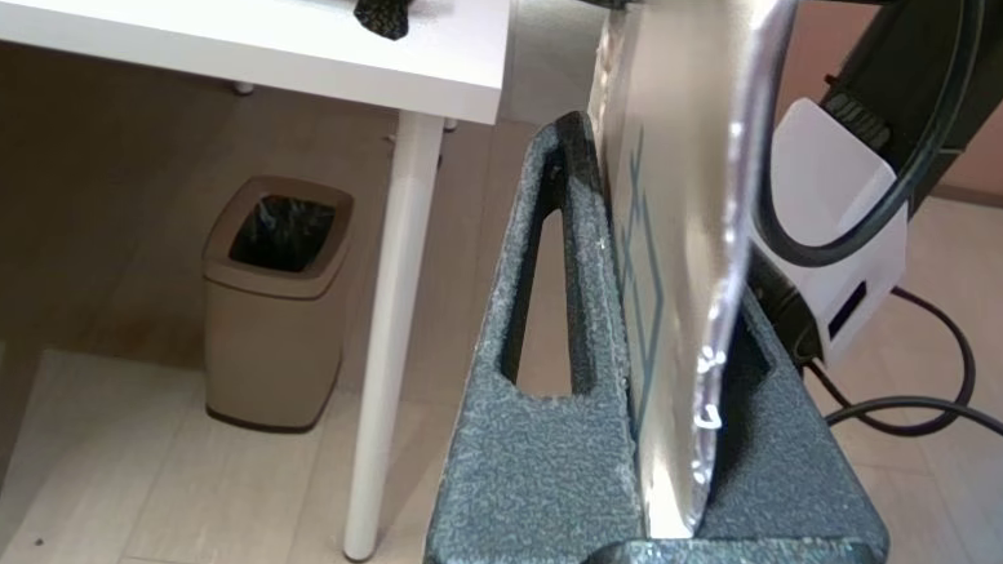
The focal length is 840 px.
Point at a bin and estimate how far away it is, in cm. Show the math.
Position in the image: (271, 262)
Opposite edges: (263, 428), (282, 177)
Apparent size = sqrt((282 - 263)^2 + (428 - 177)^2) = 252 px
Physical size: about 34.7 cm
Distance from the camera = focal length * physical size / apparent size = 840 * 34.7 / 252 = 115.7 cm
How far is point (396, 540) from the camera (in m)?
1.075
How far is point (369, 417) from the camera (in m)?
0.883
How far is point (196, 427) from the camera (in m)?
1.128
